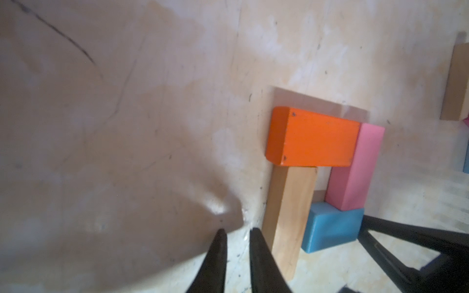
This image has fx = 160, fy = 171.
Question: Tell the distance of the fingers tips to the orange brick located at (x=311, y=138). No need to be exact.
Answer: approximately 68 millimeters

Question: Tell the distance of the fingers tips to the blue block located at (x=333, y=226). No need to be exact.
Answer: approximately 74 millimeters

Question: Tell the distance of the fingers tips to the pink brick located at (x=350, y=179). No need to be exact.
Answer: approximately 87 millimeters

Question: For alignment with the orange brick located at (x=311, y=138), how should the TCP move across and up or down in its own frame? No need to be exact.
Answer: right: 42 millimeters, up: 49 millimeters

